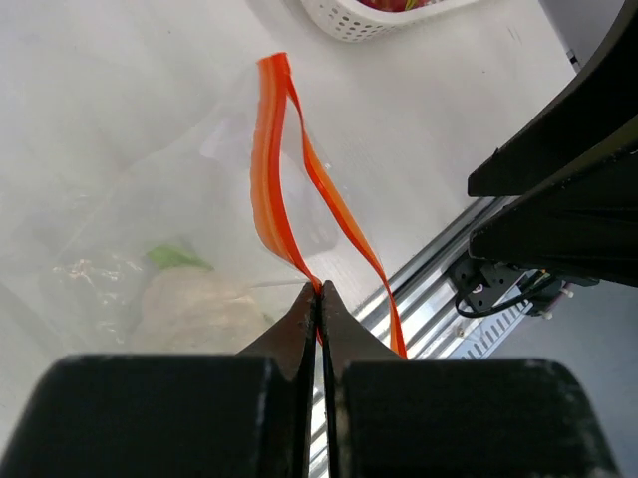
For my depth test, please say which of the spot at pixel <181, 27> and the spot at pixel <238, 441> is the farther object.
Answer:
That's the spot at pixel <181, 27>.
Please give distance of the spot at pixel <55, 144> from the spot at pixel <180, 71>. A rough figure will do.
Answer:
I get 12 cm.
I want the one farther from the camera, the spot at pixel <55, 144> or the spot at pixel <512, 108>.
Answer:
That would be the spot at pixel <512, 108>.
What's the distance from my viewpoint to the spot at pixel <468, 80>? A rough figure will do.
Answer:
Depth: 46 cm.
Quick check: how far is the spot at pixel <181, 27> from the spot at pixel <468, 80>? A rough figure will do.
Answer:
32 cm or so.
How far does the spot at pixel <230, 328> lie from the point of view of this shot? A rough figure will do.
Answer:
I'd estimate 36 cm.
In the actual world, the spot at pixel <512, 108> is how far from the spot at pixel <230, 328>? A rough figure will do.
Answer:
They're about 43 cm apart.
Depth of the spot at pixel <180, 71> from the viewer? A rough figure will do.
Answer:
Looks like 36 cm.
